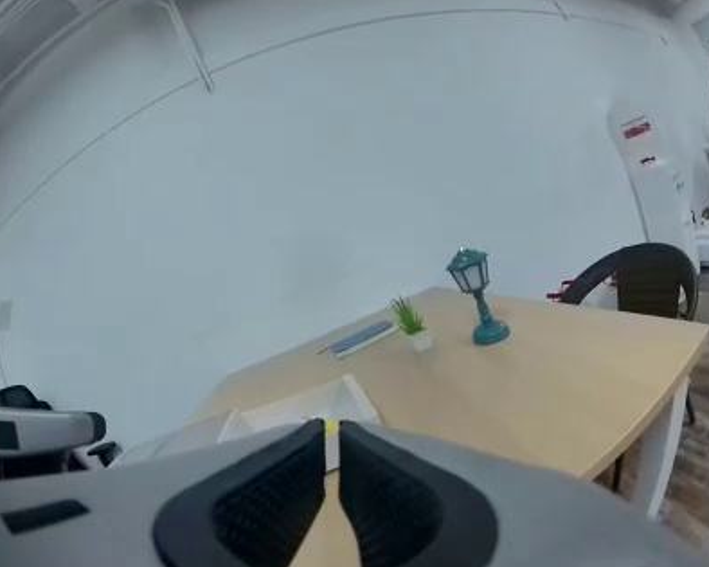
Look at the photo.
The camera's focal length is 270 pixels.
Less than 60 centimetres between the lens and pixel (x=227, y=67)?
No.
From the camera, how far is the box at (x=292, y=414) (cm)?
47.1
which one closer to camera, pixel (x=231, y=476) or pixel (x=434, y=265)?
pixel (x=231, y=476)
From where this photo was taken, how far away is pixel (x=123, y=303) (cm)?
103.9
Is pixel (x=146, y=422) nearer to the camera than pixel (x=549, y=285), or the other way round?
pixel (x=146, y=422)
